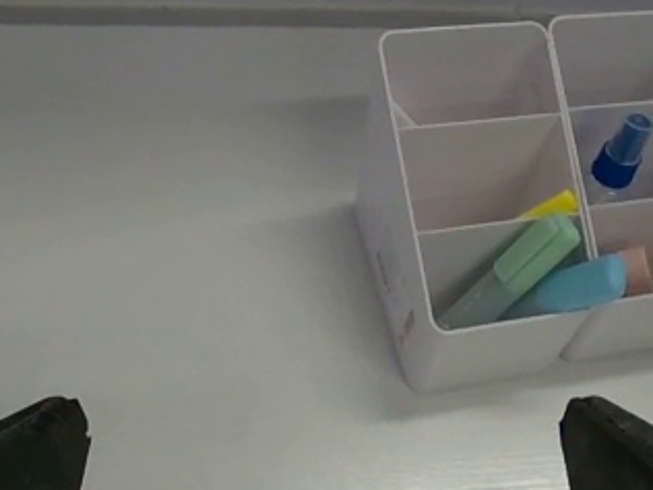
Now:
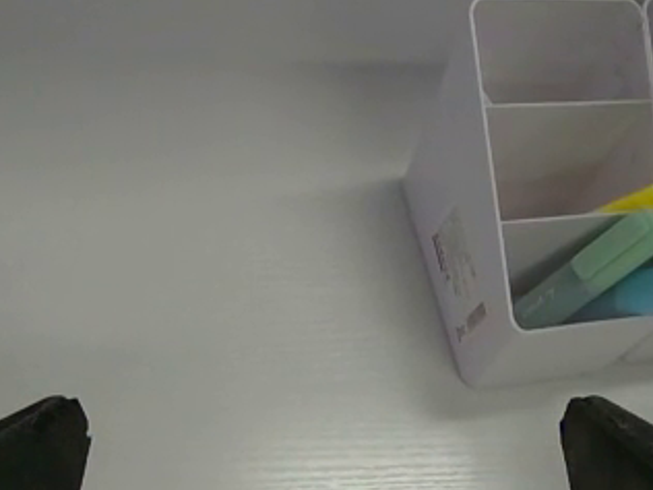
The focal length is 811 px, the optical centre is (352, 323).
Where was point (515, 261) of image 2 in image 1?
[444, 269]
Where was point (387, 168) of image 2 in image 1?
[339, 196]
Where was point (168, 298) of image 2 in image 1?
[133, 325]
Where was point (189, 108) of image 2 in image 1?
[155, 154]
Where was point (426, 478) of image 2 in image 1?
[372, 477]
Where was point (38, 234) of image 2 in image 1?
[17, 275]
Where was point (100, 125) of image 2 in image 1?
[74, 175]
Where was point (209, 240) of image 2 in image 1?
[172, 271]
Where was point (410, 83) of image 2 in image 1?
[363, 117]
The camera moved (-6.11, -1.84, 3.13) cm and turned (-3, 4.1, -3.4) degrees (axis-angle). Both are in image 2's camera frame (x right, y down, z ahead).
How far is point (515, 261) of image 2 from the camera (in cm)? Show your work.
Match in image 1: (444, 269)
Lens distortion: small
Without the rotation = (444, 269) rotated by (3, -4.1, 3.4) degrees = (390, 230)
Disparity in x = 390 - 515 = -125 px
Pixels from centre = 390 - 352 = 38 px
Depth = (focal length * move right - pixels from centre * move ahead) / disparity = (811 * (-6.11) - 38 * 3.13) / (-125) = (-4955.21 - 118.94) / (-125) = -5074.15 / (-125) = 40.6 cm
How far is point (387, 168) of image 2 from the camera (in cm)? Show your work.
Match in image 1: (339, 196)
Lens distortion: small
Without the rotation = (339, 196) rotated by (3, -4.1, 3.4) degrees = (289, 149)
Disparity in x = 289 - 387 = -98 px
Pixels from centre = 289 - 352 = -63 px
Depth = (focal length * move right - pixels from centre * move ahead) / disparity = (811 * (-6.11) - (-63) * 3.13) / (-98) = (-4955.21 - (-197.19)) / (-98) = -4758.02 / (-98) = 48.6 cm
